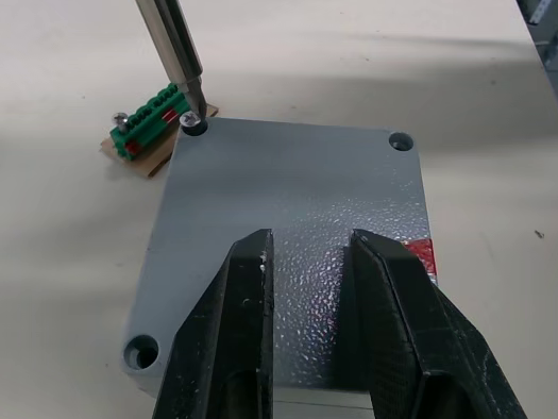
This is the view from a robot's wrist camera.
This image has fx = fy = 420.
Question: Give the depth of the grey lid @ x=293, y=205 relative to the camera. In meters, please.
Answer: 0.108

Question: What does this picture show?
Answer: Two black gripper fingers reach over a flat grey square panel with holes in its corners, while a metal tool tip touches a screw at one corner and a small green block sits nearby on a pale surface.

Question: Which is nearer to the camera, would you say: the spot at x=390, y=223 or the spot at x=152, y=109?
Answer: spot at x=390, y=223

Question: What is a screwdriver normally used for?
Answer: Turning screws

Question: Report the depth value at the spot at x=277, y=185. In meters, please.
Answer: 0.112

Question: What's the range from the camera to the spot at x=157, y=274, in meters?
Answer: 0.097

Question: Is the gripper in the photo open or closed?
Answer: Open

